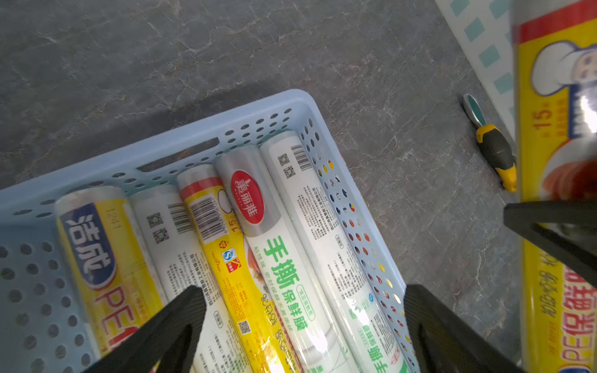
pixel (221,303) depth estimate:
18.8 centimeters
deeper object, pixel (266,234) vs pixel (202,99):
pixel (202,99)
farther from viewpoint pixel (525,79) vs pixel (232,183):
pixel (232,183)
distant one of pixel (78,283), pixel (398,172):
pixel (398,172)
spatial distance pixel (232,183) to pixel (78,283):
12.0 centimeters
